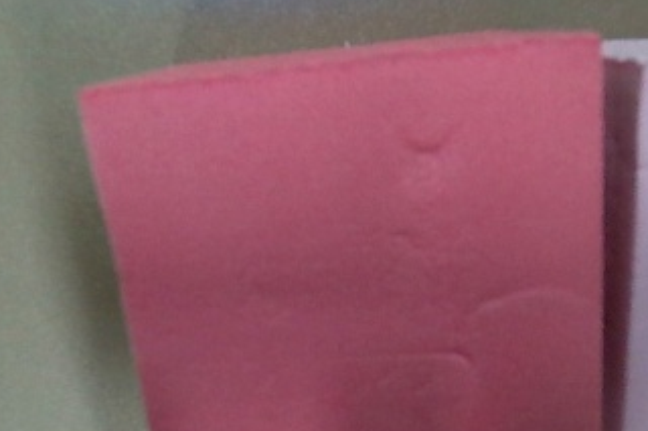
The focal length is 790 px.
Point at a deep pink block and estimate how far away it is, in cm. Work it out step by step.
Position in the image: (355, 231)
Edges: (124, 306), (600, 246)
Apparent size = sqrt((600 - 124)^2 + (306 - 246)^2) = 480 px
Physical size ≈ 5.8 cm
Depth = focal length * physical size / apparent size = 790 * 5.8 / 480 = 9.5 cm
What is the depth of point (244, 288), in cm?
9.5
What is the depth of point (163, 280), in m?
0.09
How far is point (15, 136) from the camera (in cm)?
14.5
